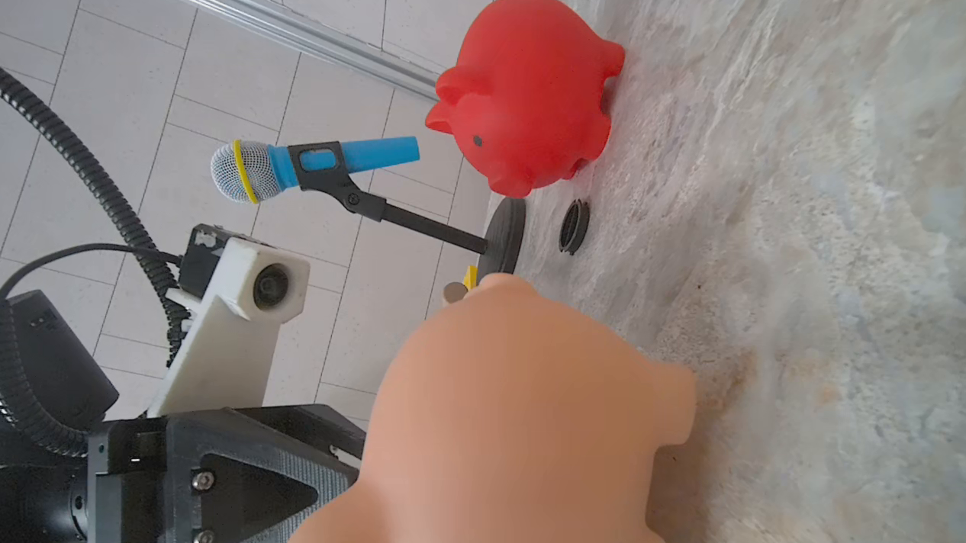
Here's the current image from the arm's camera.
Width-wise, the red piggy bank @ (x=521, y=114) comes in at 11.0 centimeters.
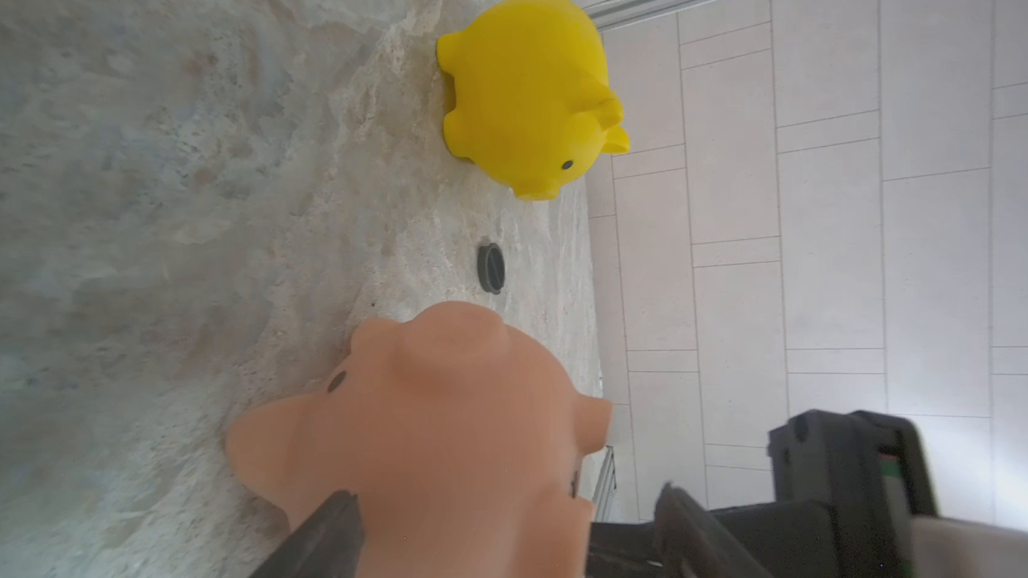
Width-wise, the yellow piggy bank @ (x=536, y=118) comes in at 10.5 centimeters.
